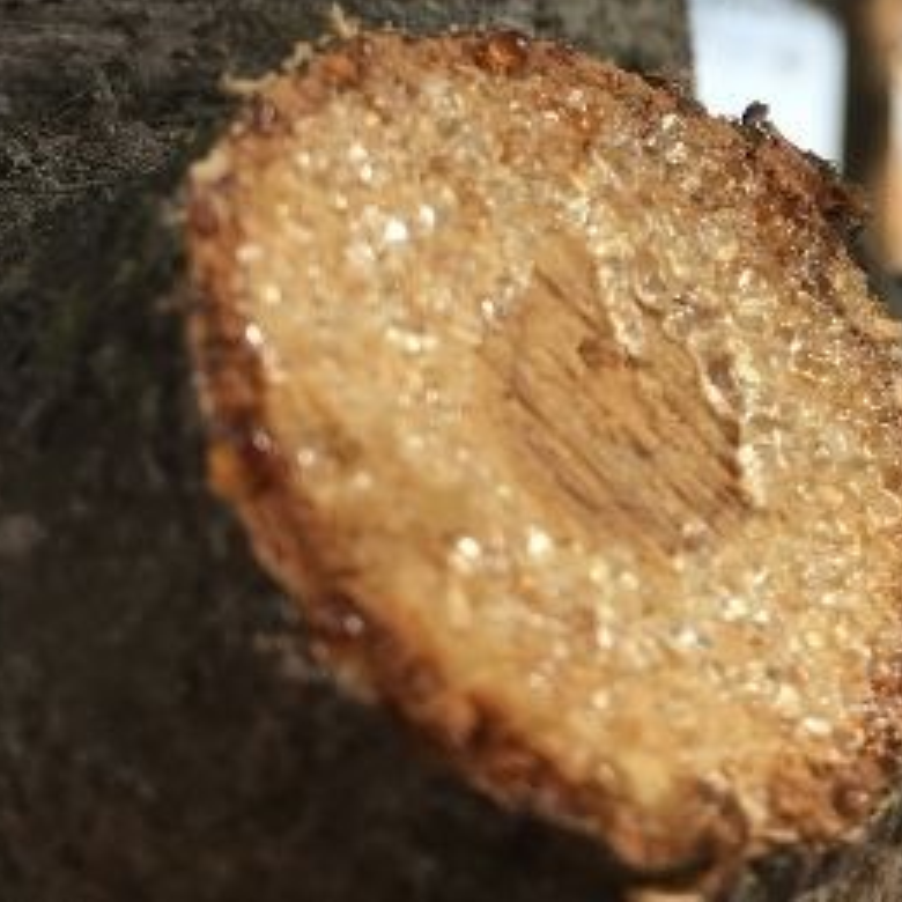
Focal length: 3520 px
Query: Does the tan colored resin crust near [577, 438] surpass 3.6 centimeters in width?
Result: Yes.
